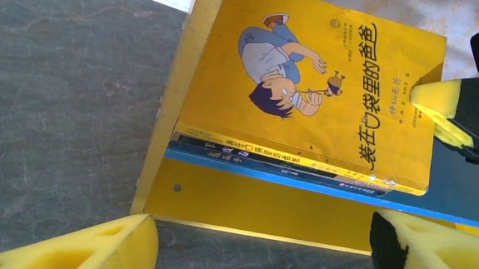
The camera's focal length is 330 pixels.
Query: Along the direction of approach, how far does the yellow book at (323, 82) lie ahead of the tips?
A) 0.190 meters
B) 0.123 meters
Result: A) 0.190 meters
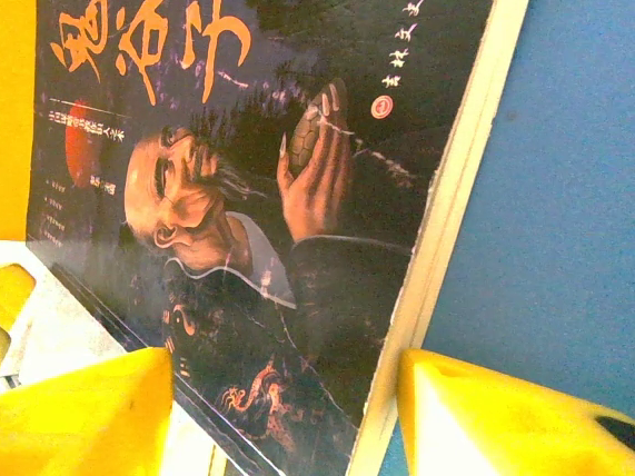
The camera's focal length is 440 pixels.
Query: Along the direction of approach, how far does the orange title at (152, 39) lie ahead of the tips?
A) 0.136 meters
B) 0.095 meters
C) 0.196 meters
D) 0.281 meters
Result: B) 0.095 meters
